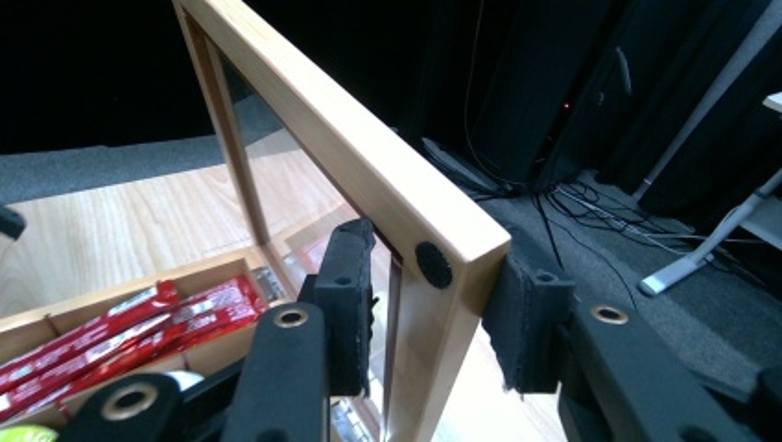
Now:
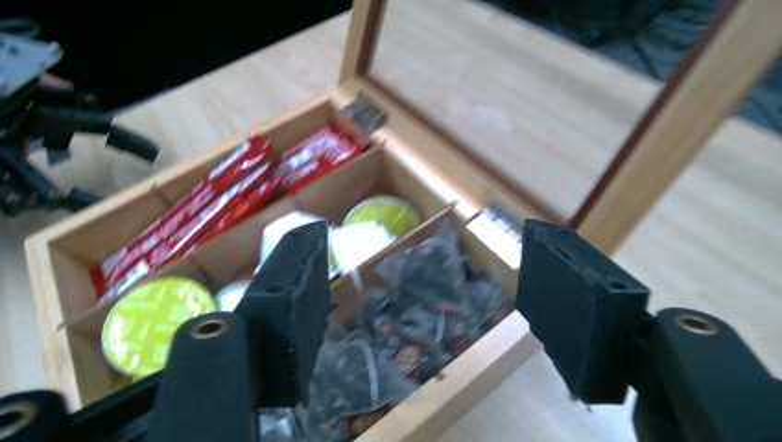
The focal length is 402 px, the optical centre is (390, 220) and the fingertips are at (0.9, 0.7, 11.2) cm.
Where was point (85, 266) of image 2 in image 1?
out of view
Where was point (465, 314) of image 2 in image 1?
out of view
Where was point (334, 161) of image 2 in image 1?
[234, 317]
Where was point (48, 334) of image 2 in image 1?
out of view
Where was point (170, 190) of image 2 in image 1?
[63, 320]
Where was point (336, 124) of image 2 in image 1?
[244, 278]
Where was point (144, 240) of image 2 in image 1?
[16, 367]
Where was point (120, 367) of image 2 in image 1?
out of view
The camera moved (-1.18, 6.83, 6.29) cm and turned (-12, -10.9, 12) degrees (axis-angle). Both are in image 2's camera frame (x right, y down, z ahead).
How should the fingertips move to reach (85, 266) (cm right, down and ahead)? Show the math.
Same point in image 1: out of view, so can't triangulate
Estimated depth ≈ 26.6 cm
Right of the camera ≈ -20.4 cm
Down from the camera ≈ 3.0 cm
Offset = (right, down, depth) − fingertips = (-20.4, 3.0, 26.6) − (0.9, 0.7, 11.2) = (-21.3, 2.3, 15.4) cm
Would the fingertips close on that exact spot? no
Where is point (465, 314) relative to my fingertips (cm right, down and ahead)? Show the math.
Same point in image 1: out of view, so can't triangulate
Estimated depth ≈ 20.8 cm
Right of the camera = (x − centre x) × depth / focal length = (465 − 390) × 20.8 / 402 = 3.9 cm
Down from the camera = (y − centre y) × depth / focal length = (314 − 220) × 20.8 / 402 = 4.9 cm
Offset = (right, down, depth) − fingertips = (3.9, 4.9, 20.8) − (0.9, 0.7, 11.2) = (3.0, 4.2, 9.6) cm
Would the fingertips close on that exact spot? no
